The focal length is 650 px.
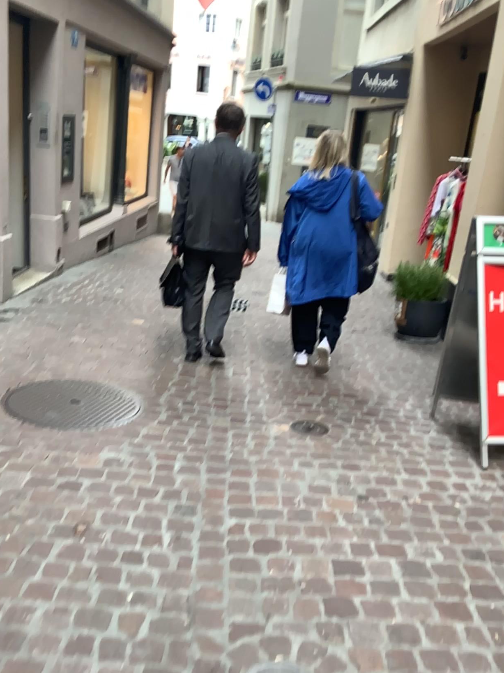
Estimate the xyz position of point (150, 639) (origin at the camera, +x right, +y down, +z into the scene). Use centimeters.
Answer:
(-28, 85, 183)

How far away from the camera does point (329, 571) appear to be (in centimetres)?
219

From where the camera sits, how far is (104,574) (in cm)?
207

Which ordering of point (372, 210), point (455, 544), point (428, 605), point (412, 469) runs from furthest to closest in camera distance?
1. point (372, 210)
2. point (412, 469)
3. point (455, 544)
4. point (428, 605)

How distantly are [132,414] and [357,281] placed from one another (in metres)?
1.76

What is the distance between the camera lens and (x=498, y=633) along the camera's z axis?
76.3 inches

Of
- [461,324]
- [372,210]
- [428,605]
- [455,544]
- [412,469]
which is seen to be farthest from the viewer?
[372,210]

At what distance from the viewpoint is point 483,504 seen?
2.73 metres

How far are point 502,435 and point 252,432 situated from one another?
1.21 meters

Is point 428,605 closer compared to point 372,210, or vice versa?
point 428,605

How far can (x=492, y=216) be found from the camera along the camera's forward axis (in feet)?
10.8

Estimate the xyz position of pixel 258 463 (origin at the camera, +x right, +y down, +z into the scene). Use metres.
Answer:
(0.03, 0.58, 2.96)

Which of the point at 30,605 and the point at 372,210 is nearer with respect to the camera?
the point at 30,605

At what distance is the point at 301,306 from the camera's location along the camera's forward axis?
4339mm

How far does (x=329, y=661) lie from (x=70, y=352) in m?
2.90

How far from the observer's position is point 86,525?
7.63 feet

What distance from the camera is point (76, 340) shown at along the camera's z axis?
14.7 ft

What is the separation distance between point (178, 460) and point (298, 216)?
6.50 feet

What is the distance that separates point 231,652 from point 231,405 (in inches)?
75.0

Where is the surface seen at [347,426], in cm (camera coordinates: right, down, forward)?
(51, 48, 348)

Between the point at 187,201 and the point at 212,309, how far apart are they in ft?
2.39

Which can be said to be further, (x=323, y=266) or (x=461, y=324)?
(x=323, y=266)

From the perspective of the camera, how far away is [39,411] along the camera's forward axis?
10.7ft
